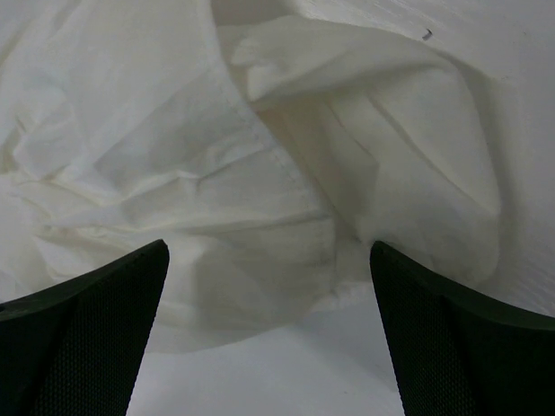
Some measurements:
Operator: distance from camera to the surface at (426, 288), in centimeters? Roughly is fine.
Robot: Around 9 cm.
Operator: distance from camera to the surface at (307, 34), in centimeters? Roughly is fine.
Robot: Around 12 cm.
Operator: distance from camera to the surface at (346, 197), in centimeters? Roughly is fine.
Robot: Around 15 cm.
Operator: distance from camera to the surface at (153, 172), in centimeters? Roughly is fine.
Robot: Around 15 cm.
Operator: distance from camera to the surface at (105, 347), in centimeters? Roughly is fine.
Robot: Around 10 cm.
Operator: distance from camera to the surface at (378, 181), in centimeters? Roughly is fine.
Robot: Around 14 cm.
